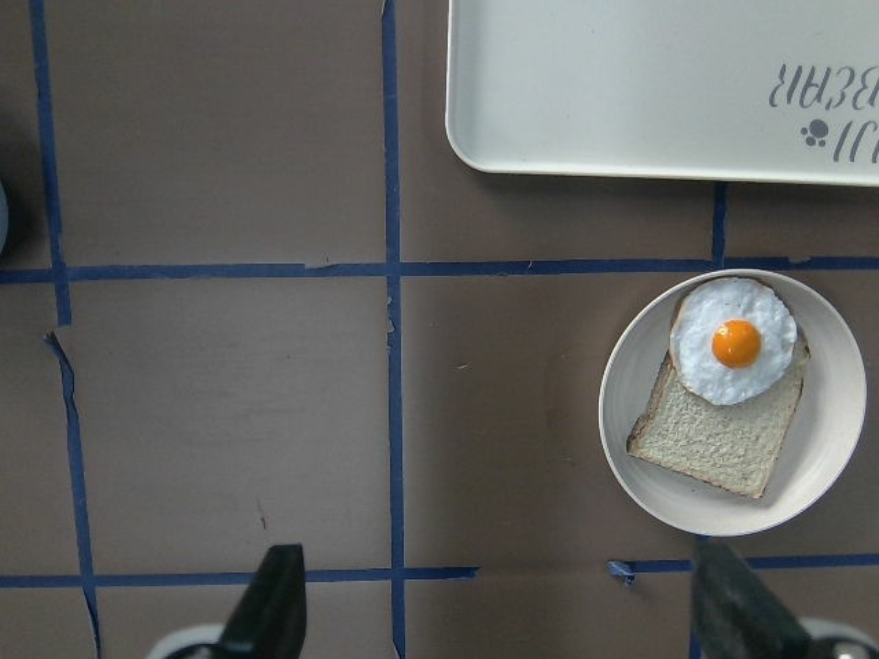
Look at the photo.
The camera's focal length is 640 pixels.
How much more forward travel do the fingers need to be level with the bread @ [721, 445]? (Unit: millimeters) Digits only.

307

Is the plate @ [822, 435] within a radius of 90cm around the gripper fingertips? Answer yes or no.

yes

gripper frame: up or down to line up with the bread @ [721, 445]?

down

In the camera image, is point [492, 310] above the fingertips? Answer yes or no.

yes

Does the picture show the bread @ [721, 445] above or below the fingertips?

above

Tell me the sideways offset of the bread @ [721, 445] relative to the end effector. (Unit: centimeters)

right by 19.1

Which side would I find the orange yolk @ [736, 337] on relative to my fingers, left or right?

right

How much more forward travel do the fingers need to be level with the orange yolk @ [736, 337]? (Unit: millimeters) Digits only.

288

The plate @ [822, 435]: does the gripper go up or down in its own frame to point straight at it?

down

